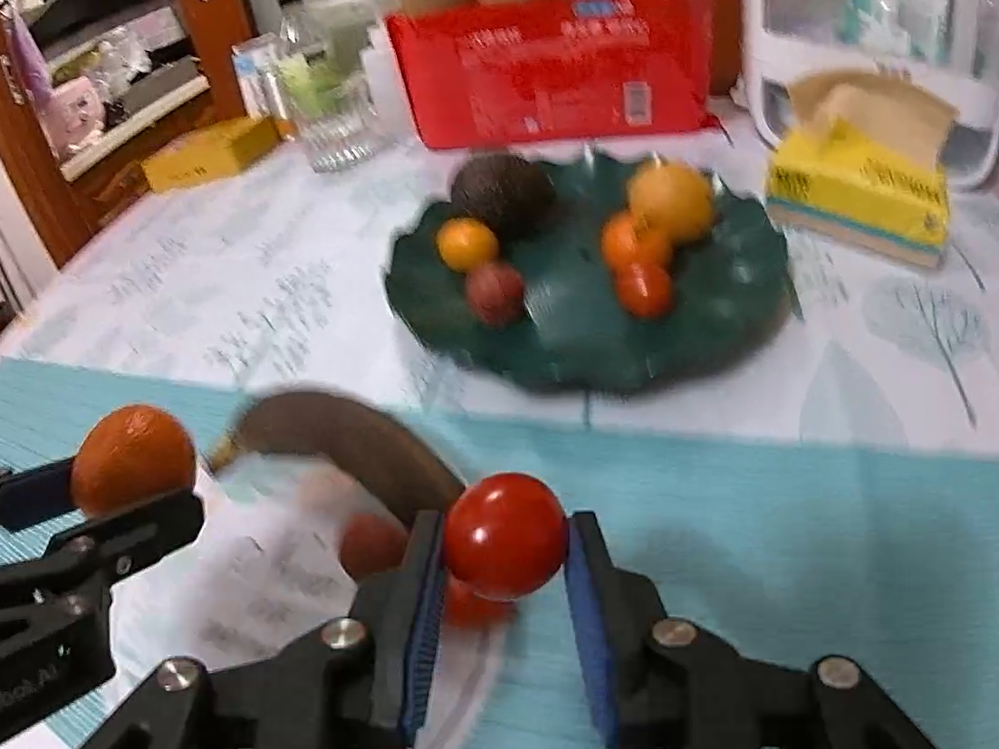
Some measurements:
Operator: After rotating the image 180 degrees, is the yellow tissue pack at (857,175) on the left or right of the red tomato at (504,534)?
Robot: Left
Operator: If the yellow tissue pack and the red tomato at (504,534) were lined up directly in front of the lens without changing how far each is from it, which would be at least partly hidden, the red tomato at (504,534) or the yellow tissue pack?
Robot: The yellow tissue pack
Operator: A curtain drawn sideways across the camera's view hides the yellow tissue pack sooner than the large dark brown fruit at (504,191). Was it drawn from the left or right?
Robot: Right
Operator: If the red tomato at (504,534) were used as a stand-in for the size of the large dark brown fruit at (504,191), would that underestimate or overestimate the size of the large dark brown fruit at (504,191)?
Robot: Underestimate
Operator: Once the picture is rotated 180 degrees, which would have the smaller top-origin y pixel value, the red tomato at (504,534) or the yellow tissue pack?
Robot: The red tomato
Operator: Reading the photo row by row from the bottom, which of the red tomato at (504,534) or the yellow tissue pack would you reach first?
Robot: The red tomato
